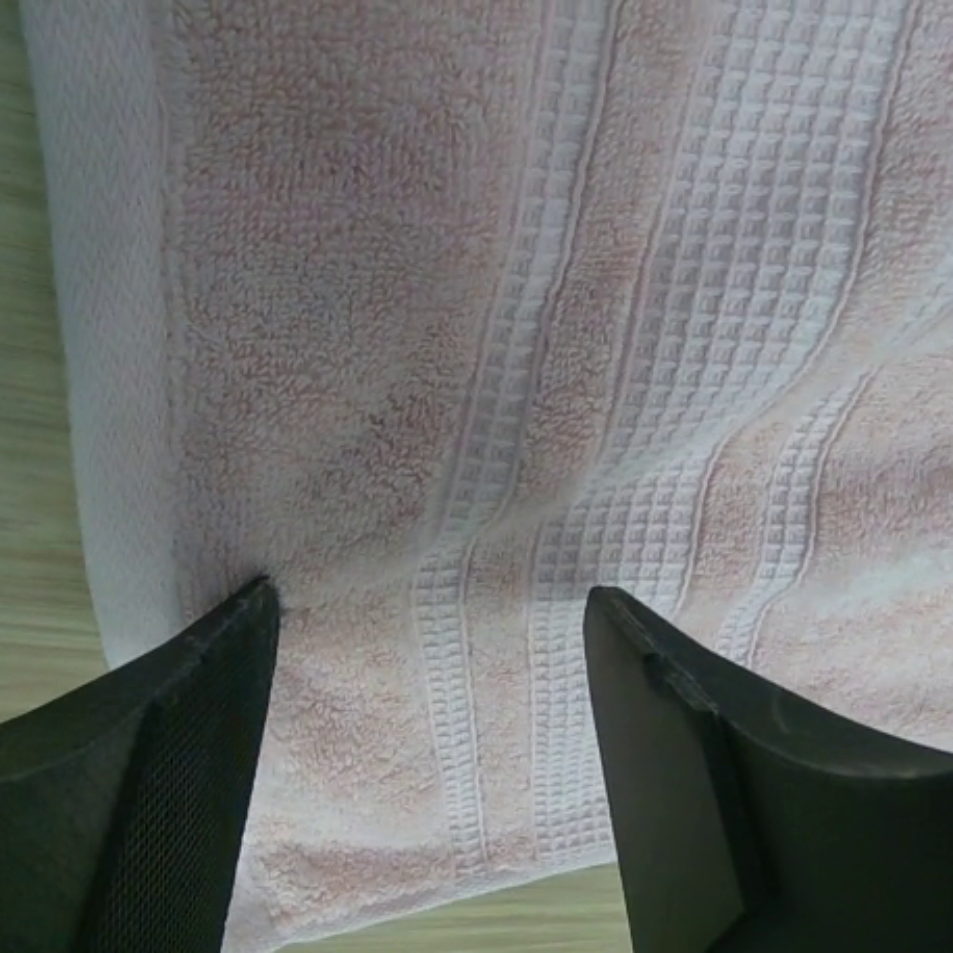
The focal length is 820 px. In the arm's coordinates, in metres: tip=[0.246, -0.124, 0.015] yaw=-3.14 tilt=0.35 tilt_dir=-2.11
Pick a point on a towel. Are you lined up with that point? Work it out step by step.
Towel: at (477, 311)
Spot straight below the gripper: (430, 588)
Offset right in the picture ≈ 0.007 m
Offset up in the picture ≈ 0.054 m
Picture right, in the arm's axes = (cos(yaw), sin(yaw)) = (cos(-3.14), sin(-3.14)) = (-1.000, -0.002)
Picture up, in the arm's axes = (-sin(yaw), cos(yaw)) = (0.002, -1.000)
Move = offset right × picture right + offset up × picture up = 0.007 × (-1.000, -0.002) + 0.054 × (0.002, -1.000) = (-0.007, -0.054) m
Target = tip + move = (0.246, -0.124) + (-0.007, -0.054) = (0.239, -0.178) m
Length of the move = √((-0.007)² + (-0.054)²) = 0.054 m
Lined up (within 0.02 m)? 0.054 ≥ 0.02, so no
